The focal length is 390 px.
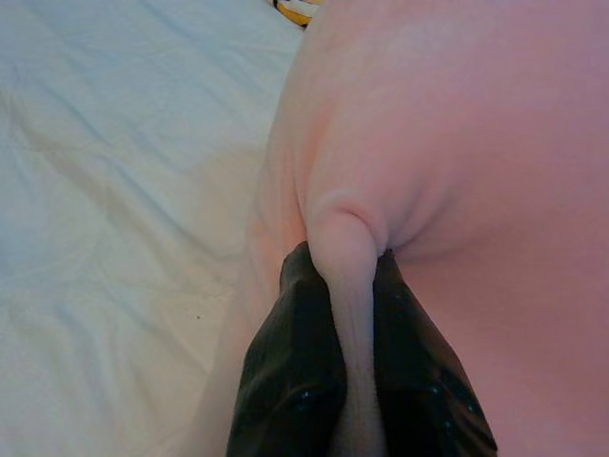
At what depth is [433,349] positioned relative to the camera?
2.40 inches

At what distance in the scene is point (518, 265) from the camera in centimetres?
10.2

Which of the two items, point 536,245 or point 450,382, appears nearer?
point 450,382

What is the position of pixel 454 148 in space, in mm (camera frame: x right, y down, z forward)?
(33, -18, 87)

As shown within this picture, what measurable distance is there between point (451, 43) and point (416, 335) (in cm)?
7.1

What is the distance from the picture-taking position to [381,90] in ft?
0.28

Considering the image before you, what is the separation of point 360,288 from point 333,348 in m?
0.01

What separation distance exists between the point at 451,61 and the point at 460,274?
0.178 feet

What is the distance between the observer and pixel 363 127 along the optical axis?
3.17 inches

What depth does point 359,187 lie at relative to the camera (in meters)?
0.07

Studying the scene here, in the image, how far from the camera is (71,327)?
20.7 centimetres

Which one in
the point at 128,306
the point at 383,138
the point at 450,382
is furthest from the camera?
the point at 128,306

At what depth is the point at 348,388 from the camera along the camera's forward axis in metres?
0.06

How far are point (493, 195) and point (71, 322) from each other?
217mm

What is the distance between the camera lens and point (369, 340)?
6.4 cm

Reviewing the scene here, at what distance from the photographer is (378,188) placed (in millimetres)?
75

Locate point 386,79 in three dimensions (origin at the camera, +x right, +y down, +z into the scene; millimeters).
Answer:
(18, -34, 87)

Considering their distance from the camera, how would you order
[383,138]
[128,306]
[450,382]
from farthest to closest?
[128,306] → [383,138] → [450,382]

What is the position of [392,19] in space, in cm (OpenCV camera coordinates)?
(2.1, -5.2, 9.5)

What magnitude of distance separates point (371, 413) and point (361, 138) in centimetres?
5.1

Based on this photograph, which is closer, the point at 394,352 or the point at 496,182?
the point at 394,352

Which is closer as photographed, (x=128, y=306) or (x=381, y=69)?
(x=381, y=69)

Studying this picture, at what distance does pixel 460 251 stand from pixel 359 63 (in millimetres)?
54
